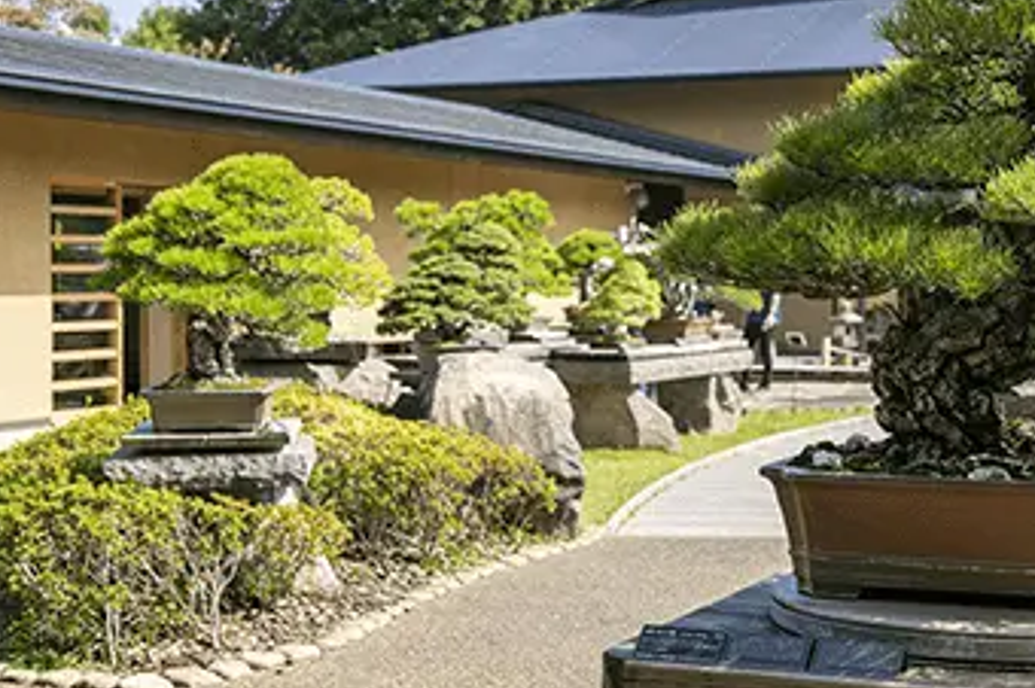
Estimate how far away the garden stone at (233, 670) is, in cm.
689.8
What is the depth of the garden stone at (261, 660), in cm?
706.6
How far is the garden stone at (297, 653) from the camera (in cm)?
720.1
